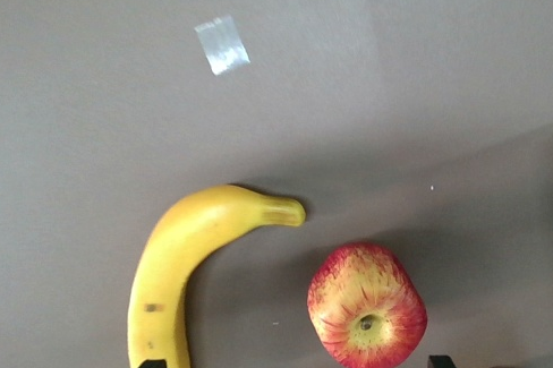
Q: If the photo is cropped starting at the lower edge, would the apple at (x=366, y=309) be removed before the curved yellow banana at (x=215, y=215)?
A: yes
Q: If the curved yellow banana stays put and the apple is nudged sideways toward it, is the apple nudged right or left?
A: left
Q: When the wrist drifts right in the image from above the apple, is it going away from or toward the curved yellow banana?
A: away from
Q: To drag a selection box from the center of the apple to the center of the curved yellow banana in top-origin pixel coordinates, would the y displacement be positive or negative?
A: negative
